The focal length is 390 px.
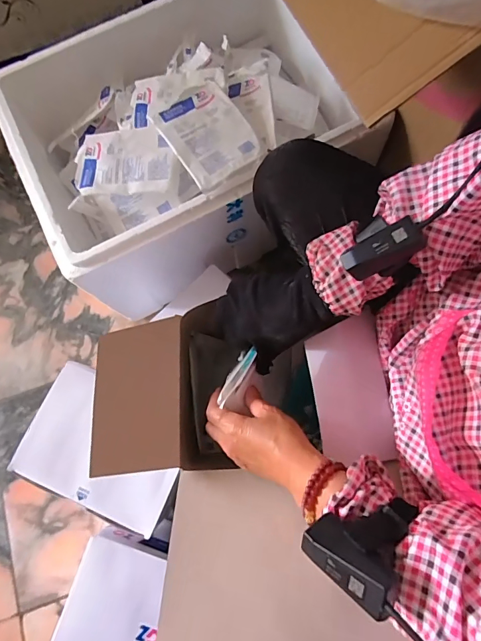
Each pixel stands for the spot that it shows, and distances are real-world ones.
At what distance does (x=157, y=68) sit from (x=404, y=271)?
70.1 cm

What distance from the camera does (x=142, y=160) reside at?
0.613 metres

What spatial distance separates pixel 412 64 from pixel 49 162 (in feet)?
2.043

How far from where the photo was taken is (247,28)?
0.773 meters

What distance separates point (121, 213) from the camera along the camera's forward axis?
25.34 inches

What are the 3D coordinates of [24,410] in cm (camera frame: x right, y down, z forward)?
(-45.5, 18.9, 84.9)

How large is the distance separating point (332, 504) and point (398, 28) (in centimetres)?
48.1

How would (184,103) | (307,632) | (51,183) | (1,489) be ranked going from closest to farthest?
1. (307,632)
2. (184,103)
3. (51,183)
4. (1,489)

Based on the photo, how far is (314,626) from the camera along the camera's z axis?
0.323 meters

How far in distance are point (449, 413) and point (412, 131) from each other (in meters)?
0.425

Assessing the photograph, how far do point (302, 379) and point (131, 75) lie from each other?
27.08 inches

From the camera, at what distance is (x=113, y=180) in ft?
1.996

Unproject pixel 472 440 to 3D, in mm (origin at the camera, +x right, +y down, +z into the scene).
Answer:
(201, 104, 333)

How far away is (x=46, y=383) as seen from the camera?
0.862 m

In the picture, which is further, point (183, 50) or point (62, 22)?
point (62, 22)

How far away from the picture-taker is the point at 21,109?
2.330 ft

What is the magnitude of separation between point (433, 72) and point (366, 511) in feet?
1.444

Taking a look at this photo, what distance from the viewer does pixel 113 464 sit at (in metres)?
0.425

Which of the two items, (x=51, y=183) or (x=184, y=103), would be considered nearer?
(x=184, y=103)

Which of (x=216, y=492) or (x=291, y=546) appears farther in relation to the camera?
(x=216, y=492)

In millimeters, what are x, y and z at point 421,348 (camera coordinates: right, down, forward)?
(184, 28, 389)

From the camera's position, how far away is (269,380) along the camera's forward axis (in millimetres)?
543

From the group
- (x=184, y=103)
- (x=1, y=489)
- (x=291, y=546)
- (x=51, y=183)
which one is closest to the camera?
(x=291, y=546)
